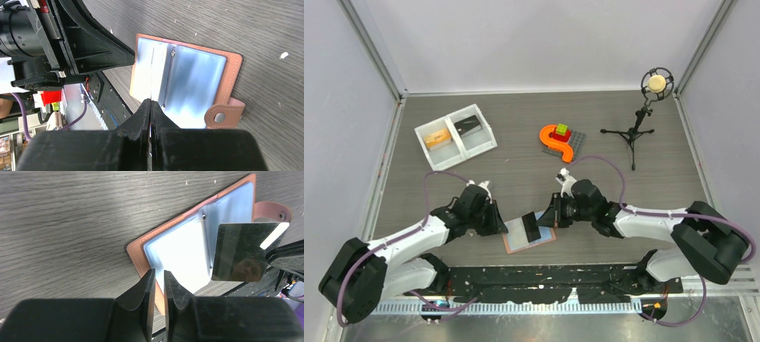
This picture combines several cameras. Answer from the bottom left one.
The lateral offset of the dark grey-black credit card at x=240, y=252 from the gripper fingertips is 3 inches to the right.
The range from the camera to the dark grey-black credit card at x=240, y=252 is 6 inches.
